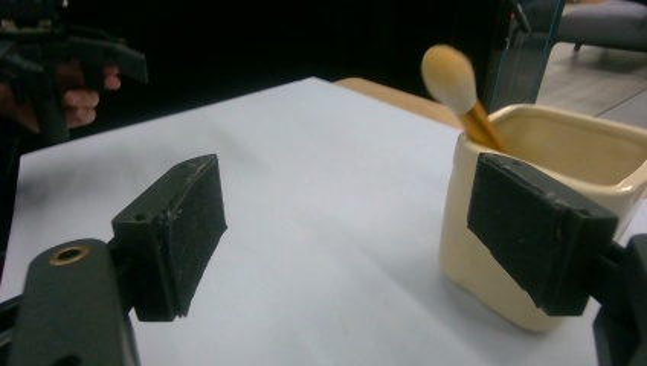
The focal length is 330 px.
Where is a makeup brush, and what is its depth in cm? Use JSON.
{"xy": [447, 72], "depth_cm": 16.5}
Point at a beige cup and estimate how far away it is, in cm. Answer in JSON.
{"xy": [586, 150], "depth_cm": 20.1}
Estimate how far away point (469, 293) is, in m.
0.229
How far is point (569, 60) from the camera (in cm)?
285.1
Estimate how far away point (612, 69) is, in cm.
255.2
